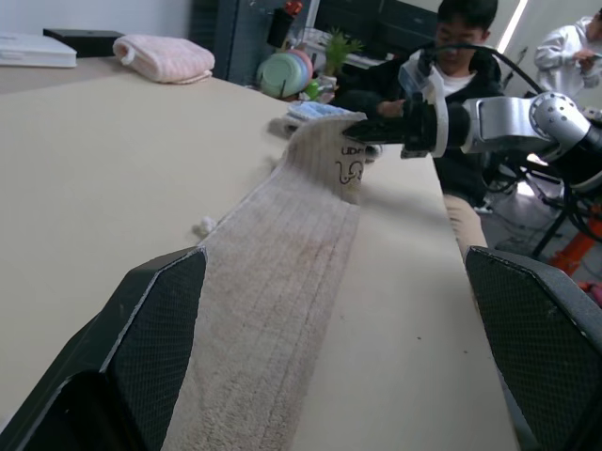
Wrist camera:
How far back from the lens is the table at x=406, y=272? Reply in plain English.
I'd say 34.5 centimetres.
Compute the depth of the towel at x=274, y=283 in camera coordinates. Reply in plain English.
About 26.8 centimetres from the camera.
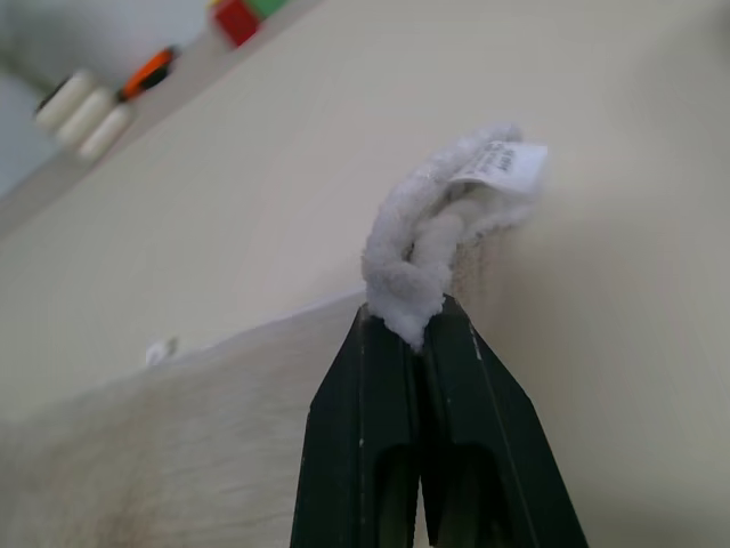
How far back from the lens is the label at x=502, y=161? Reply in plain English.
I'd say 11.1 centimetres.
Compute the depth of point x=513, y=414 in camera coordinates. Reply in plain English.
About 6.2 centimetres from the camera.
